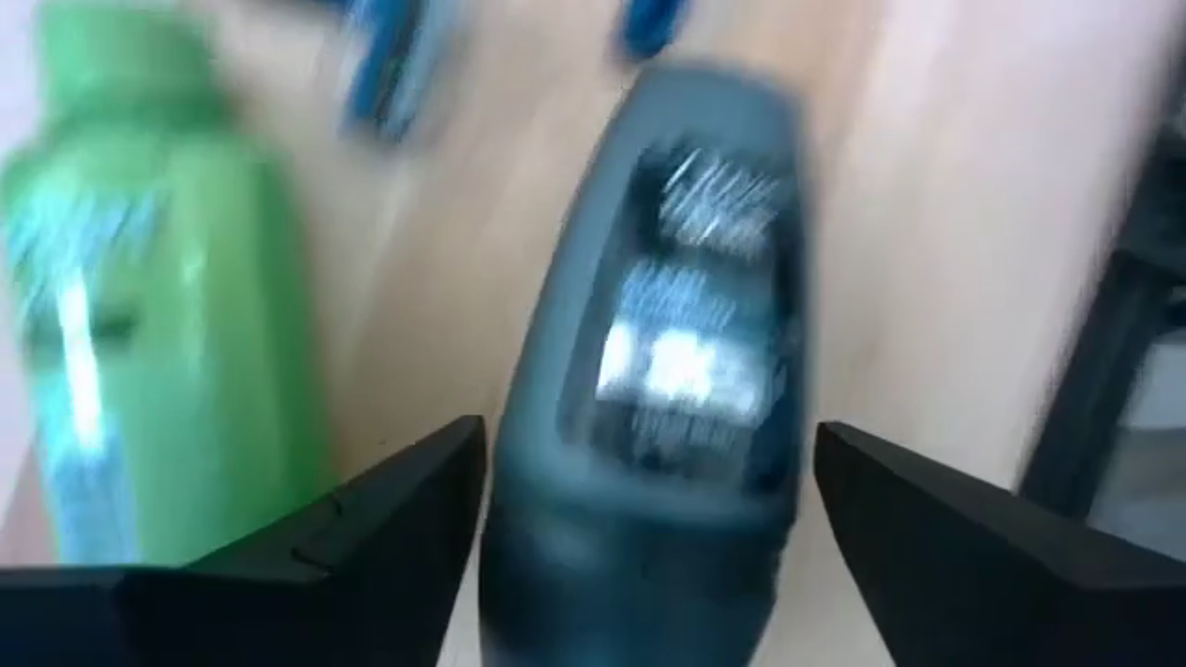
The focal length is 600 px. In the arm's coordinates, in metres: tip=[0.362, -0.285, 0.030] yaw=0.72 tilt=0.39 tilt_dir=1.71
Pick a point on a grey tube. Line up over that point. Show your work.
Grey tube: pixel (675, 352)
Spot straight below the gripper: (653, 443)
Gap right in the image ~ -0.003 m
Gap up in the image ~ 0.018 m
Image right, in the arm's axes = (cos(yaw), sin(yaw)) = (cos(0.72), sin(0.72)) = (0.752, 0.659)
Image up, in the arm's axes = (-sin(yaw), cos(yaw)) = (-0.659, 0.752)
Move = gap right * image right + gap up * image up = -0.003 * (0.752, 0.659) + 0.018 * (-0.659, 0.752) = (-0.014, 0.012) m
Goal = tip + move = (0.362, -0.285) + (-0.014, 0.012) = (0.348, -0.273) m
Length of the move = sqrt((-0.014)**2 + 0.012**2) = 0.018 m
Lined up already (within 0.02 m)? 0.018 < 0.02, so yes
